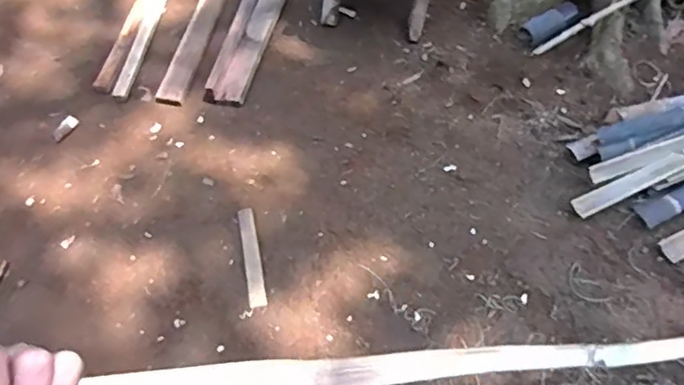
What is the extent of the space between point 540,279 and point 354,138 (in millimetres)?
728

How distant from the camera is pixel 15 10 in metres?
2.345

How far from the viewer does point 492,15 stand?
220.8cm

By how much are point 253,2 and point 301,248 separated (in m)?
1.074

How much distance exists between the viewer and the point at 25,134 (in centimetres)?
199.3

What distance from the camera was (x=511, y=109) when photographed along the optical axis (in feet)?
6.601

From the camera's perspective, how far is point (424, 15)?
2.173 metres

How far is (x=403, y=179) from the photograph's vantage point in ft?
6.046

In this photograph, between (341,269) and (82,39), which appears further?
(82,39)

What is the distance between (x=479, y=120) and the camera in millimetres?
1978

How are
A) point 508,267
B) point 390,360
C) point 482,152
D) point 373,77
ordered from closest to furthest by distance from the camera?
1. point 390,360
2. point 508,267
3. point 482,152
4. point 373,77

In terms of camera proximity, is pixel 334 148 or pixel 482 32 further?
pixel 482 32

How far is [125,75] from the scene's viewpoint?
210.5 cm

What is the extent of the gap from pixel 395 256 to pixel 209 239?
56.2 centimetres

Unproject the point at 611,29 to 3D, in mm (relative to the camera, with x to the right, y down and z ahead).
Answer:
(959, -581, 2071)

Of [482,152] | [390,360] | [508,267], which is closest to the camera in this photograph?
[390,360]

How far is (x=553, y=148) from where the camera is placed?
190.2 centimetres

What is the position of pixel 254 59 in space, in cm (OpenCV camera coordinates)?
(-32.1, -49.1, 211.2)

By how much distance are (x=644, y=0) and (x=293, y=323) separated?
169.9cm

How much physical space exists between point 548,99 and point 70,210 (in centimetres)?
164.0

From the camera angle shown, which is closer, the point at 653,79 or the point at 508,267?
the point at 508,267

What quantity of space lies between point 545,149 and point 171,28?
4.783 feet

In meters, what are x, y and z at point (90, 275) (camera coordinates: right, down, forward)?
(-0.749, 0.246, 1.727)
